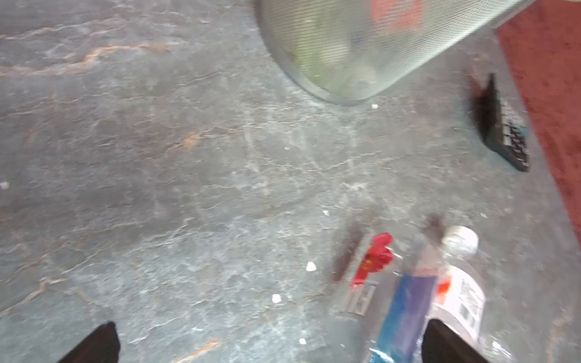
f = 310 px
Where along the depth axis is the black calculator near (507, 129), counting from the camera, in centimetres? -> 56.5 centimetres
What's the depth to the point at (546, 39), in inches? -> 27.8 inches
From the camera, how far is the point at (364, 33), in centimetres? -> 30.2 centimetres
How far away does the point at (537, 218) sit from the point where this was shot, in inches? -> 22.5 inches
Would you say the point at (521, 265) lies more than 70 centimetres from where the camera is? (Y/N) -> N
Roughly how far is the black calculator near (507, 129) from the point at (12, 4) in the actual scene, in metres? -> 0.701 metres
